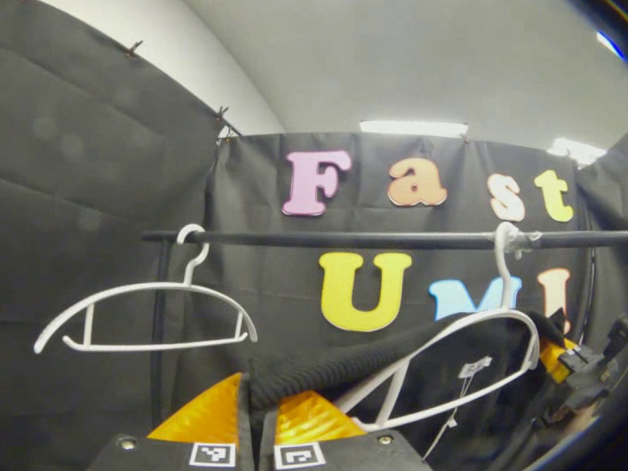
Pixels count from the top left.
<question>Between the surface at (317, 281) and the black rail at (396, 238), which is nearer the lens? Answer in JSON.</question>
<answer>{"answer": "black rail at (396, 238)"}</answer>
<question>is the surface at (150, 417) behind the surface at (457, 99) depth-wise
Answer in JSON.</question>
<answer>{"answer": false}</answer>
<question>What's the range from the camera to the surface at (243, 227) in millimeters? Answer in JSON.</question>
<answer>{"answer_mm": 1182}</answer>
<question>What's the spatial distance between the black rail at (396, 238) and the surface at (150, 417) in millimeters? Answer in JSON.</question>
<answer>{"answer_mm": 1178}</answer>
<question>Is it more than 610 mm from the camera to the surface at (115, 90)? Answer in JSON.</question>
<answer>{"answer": true}</answer>
<question>What depth does the camera see the surface at (424, 214) at in millimeters? Answer in JSON.</question>
<answer>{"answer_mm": 1066}</answer>
<question>How far would I have to move to get from the surface at (115, 90) to the surface at (243, 227) in a straight line in millimeters? Answer in JSON.</question>
<answer>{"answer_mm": 890}</answer>
<question>How far away from the viewer does the surface at (148, 187) sit in millimeters? Answer in JSON.</question>
<answer>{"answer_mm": 972}</answer>
